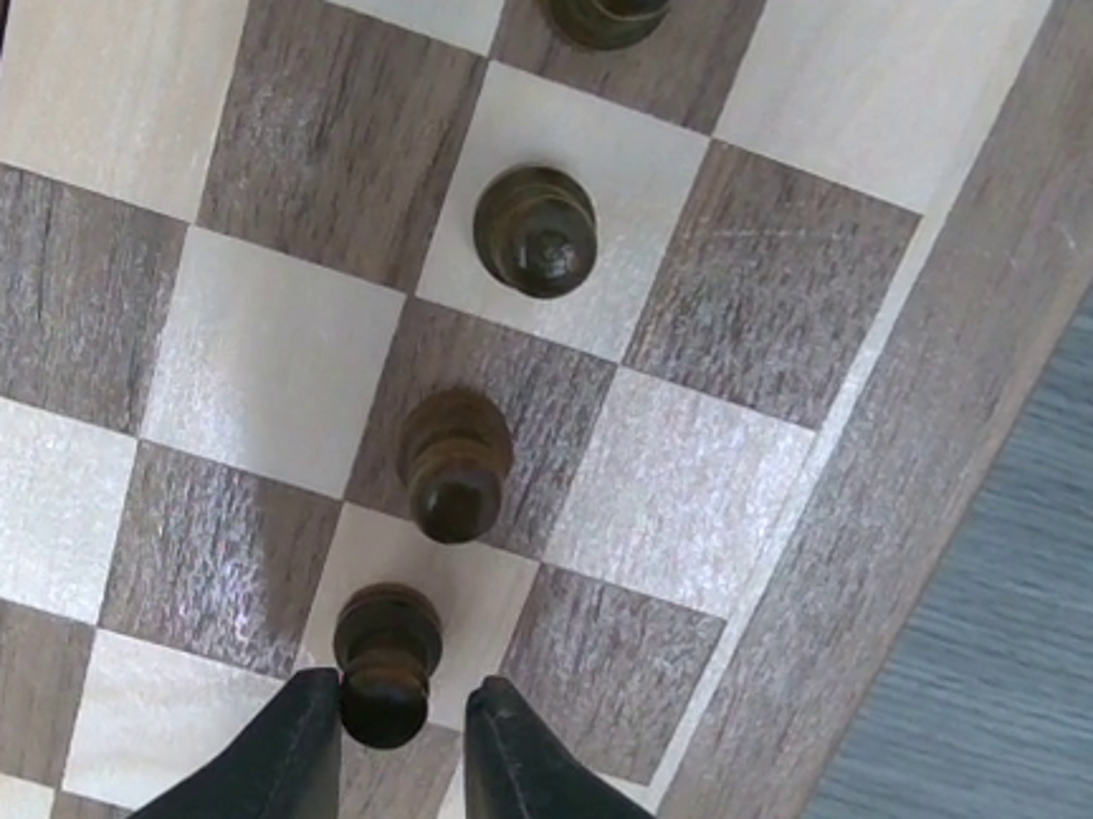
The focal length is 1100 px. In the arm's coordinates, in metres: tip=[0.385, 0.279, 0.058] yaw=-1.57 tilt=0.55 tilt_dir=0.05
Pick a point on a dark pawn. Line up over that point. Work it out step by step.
Dark pawn: pixel (388, 666)
Spot straight below the gripper: (394, 696)
Offset right in the image ≈ -0.001 m
Offset up in the image ≈ 0.007 m
Image right, in the arm's axes = (cos(yaw), sin(yaw)) = (cos(-1.57), sin(-1.57)) = (0.001, -1.000)
Image up, in the arm's axes = (-sin(yaw), cos(yaw)) = (1.000, 0.001)
Move = offset right × image right + offset up × image up = -0.001 × (0.001, -1.000) + 0.007 × (1.000, 0.001) = (0.007, 0.001) m
Goal = tip + move = (0.385, 0.279) + (0.007, 0.001) = (0.392, 0.280) m
Length of the move = √(0.007² + 0.001²) = 0.007 m
Lined up already (within 0.02 m)? 0.007 < 0.02, so yes
